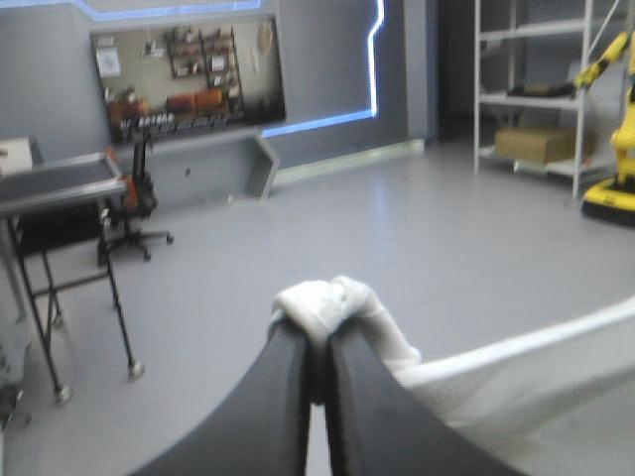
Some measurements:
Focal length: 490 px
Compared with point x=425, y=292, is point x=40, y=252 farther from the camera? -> Nope
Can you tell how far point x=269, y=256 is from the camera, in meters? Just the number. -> 3.70
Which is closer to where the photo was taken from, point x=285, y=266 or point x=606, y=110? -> point x=285, y=266
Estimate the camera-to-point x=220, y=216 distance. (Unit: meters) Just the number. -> 4.79
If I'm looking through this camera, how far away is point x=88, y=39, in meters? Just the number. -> 4.60
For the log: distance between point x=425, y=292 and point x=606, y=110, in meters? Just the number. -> 2.65
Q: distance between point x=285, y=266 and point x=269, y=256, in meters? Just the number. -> 0.26
